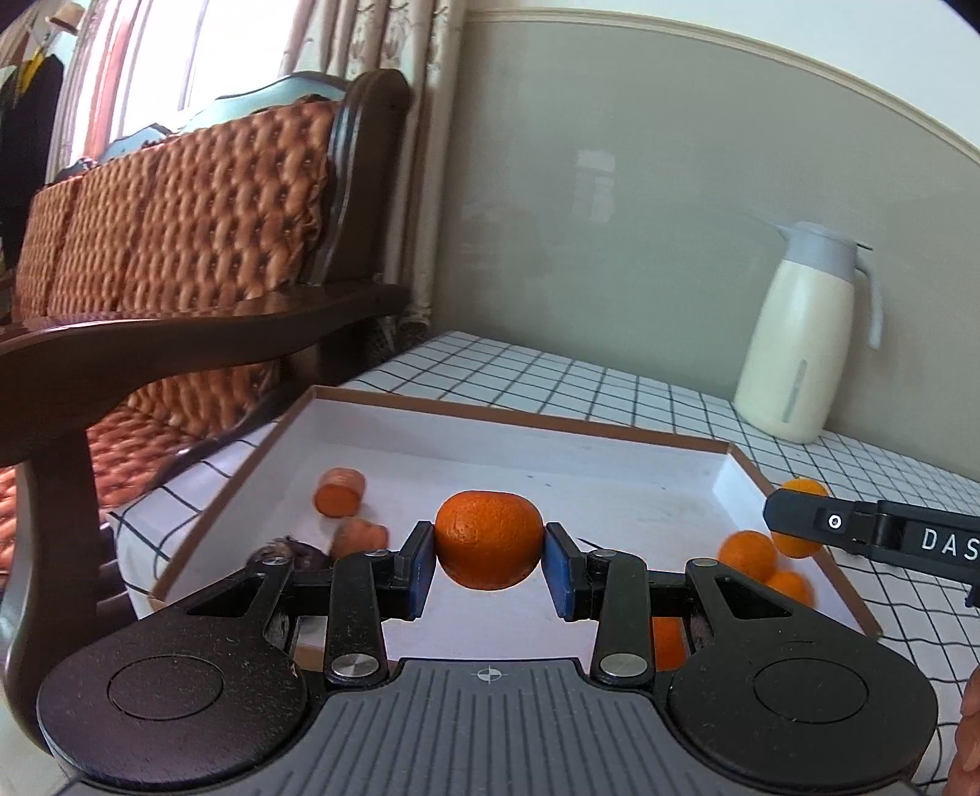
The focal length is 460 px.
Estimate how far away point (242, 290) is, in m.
0.553
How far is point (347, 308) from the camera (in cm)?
51.2
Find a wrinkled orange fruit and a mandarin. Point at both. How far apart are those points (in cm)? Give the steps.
Wrinkled orange fruit: pixel (488, 534), depth ≈ 13.2 cm
Mandarin: pixel (746, 551), depth ≈ 23.5 cm
Offset in the image plane ≈ 16.0 cm
Depth offset = 23.5 - 13.2 = 10.3 cm
Total distance = √(offset in the image plane² + depth offset²) = √(16.0² + 10.3²) = 19.0 cm
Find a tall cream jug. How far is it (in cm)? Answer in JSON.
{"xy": [801, 338], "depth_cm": 44.8}
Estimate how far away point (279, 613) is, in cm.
7.4
